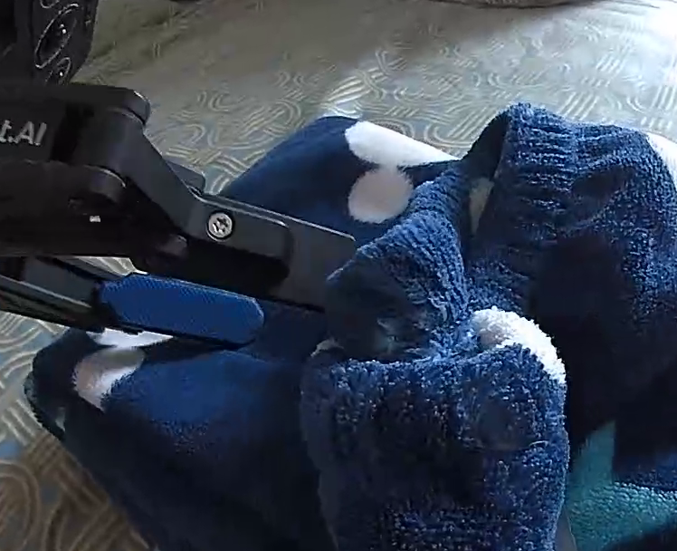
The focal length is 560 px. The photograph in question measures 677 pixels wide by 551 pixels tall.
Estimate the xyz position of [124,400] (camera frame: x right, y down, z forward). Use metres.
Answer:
(-0.072, 0.037, 0.172)

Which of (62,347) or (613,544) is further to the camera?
(62,347)

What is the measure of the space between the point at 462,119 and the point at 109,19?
0.686 metres

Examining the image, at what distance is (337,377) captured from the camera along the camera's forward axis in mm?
87

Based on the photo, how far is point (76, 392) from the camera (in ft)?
0.618

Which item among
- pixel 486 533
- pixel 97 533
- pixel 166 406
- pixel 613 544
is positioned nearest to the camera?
pixel 486 533

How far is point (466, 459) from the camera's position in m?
0.074

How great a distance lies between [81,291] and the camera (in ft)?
0.567

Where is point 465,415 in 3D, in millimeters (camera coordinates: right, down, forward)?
(17, 19, 74)

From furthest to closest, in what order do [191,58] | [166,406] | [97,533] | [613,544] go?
1. [191,58]
2. [97,533]
3. [166,406]
4. [613,544]

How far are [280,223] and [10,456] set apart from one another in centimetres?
22.4

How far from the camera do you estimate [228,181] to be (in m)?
0.406

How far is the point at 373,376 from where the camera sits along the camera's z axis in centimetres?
8.3

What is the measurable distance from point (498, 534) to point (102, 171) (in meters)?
0.080

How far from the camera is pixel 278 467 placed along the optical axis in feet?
0.454

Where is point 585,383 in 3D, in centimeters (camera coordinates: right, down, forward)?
(5.8, 2.5, 12.1)

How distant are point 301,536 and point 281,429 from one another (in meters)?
0.031

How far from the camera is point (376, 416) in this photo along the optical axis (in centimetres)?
7.9

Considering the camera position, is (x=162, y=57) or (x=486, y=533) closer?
(x=486, y=533)

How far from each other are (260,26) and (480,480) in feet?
2.525

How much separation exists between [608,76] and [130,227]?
19.40 inches

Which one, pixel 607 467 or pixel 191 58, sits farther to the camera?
pixel 191 58

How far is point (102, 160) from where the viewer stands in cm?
8.0
